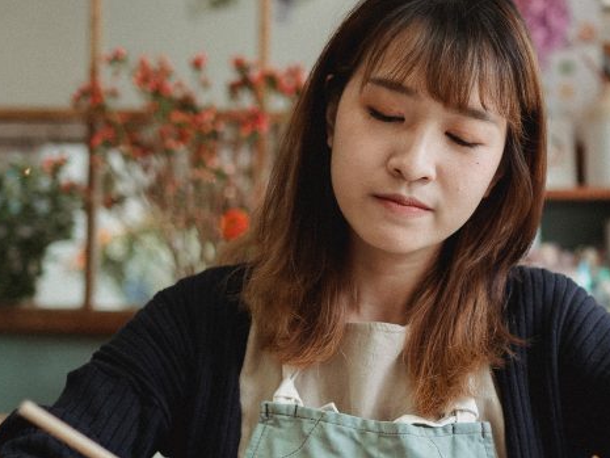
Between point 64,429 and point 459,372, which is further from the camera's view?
point 459,372

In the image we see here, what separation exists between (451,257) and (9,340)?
1.75 m

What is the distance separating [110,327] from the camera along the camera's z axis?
2.98m

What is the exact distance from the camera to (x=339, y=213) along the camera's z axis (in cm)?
160

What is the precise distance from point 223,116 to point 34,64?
53 centimetres

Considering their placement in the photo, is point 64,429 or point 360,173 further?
point 360,173

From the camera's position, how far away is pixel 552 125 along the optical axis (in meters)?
2.90

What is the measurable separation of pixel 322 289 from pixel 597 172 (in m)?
1.47

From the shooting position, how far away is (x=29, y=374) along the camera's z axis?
3.01m

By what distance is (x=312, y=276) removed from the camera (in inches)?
60.5

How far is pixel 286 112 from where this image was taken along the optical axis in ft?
9.46

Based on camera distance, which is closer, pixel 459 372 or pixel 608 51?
pixel 459 372

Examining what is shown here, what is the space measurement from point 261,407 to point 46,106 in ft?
5.86

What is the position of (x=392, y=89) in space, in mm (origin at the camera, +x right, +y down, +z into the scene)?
(100, -157, 1393)

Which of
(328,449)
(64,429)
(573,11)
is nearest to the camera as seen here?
(64,429)

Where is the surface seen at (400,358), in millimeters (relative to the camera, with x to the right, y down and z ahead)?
(116, 157, 1473)

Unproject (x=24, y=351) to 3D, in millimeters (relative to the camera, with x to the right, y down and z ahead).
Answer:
(-686, 299, 3023)

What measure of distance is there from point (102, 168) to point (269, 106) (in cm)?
43

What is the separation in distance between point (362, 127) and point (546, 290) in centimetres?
32

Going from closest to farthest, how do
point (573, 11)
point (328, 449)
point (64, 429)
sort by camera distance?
point (64, 429) → point (328, 449) → point (573, 11)

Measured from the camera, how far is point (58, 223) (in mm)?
2861

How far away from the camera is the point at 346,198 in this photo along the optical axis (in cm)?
141

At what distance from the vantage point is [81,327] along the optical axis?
9.80ft
